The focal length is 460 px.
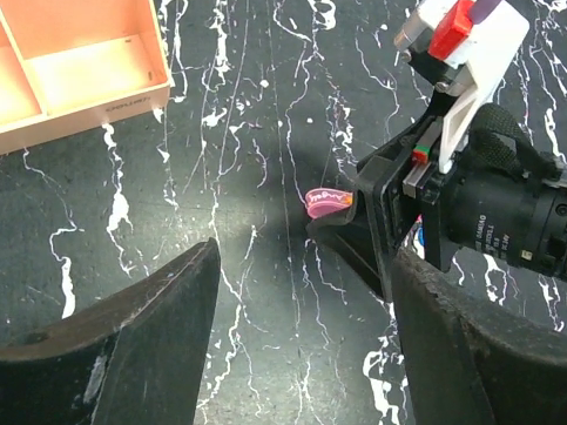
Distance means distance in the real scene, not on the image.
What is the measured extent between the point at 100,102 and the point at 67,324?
25.3cm

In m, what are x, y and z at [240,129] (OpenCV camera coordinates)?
(-0.035, -0.067, 0.373)

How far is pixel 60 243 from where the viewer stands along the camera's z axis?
327mm

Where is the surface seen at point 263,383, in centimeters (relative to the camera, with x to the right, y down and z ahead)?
(-1.5, 12.8, 35.1)

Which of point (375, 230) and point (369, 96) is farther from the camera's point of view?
point (369, 96)

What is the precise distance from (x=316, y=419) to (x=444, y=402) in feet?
0.96

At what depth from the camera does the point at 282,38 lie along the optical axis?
394mm

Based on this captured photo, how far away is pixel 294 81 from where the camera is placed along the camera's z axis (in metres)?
0.39

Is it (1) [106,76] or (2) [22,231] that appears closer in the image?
(2) [22,231]

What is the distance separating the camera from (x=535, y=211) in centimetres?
20.8

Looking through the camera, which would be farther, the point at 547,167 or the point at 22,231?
the point at 22,231

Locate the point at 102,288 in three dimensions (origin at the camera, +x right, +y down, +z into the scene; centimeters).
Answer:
(-12.6, 5.3, 33.0)

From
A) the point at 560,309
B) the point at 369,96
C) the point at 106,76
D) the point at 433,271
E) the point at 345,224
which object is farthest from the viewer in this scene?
the point at 560,309

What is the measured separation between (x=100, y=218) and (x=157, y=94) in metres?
0.10

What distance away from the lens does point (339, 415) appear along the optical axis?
364 mm

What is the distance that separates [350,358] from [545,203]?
0.22 m

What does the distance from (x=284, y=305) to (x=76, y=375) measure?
307 millimetres

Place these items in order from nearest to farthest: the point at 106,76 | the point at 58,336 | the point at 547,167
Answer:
1. the point at 58,336
2. the point at 547,167
3. the point at 106,76

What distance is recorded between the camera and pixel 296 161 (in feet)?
1.25

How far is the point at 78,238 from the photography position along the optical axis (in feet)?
1.08

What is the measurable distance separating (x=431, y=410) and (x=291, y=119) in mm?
312

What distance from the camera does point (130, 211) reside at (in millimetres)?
342

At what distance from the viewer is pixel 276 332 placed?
1.177ft
